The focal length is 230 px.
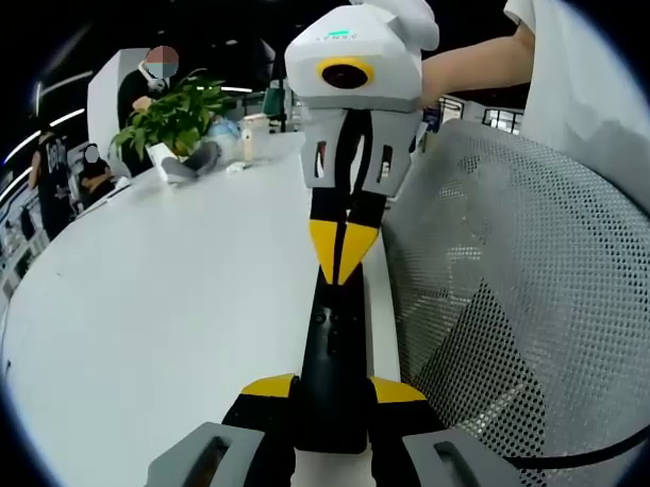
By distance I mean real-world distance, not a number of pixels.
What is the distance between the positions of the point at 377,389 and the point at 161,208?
480 mm

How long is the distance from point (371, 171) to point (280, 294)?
12.0 cm

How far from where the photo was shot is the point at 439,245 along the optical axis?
179 millimetres

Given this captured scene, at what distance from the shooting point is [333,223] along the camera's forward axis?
0.15m

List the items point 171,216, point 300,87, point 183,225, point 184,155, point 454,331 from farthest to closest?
point 184,155 → point 171,216 → point 183,225 → point 454,331 → point 300,87

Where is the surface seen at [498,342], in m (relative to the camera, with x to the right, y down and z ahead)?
(0.107, 0.059, 0.098)

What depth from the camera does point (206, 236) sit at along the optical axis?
266 mm

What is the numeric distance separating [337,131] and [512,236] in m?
0.14

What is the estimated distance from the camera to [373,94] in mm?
108

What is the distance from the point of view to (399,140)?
0.13 meters

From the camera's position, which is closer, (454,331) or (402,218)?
(454,331)

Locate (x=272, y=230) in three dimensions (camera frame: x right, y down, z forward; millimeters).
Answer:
(-64, -17, 271)

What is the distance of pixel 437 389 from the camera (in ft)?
0.41

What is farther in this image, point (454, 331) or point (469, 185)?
point (469, 185)

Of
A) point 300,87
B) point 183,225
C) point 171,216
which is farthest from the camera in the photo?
point 171,216

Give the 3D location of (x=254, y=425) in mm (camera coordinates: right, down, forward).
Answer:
(-26, 63, 57)

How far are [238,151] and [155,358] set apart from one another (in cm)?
64.7

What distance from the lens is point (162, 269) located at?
0.21m

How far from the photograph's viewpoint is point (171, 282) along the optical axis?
0.634 ft

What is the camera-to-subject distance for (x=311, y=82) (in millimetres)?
109

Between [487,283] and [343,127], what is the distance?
14.7 cm

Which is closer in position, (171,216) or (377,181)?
(377,181)

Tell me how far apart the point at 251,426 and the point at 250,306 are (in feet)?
0.40
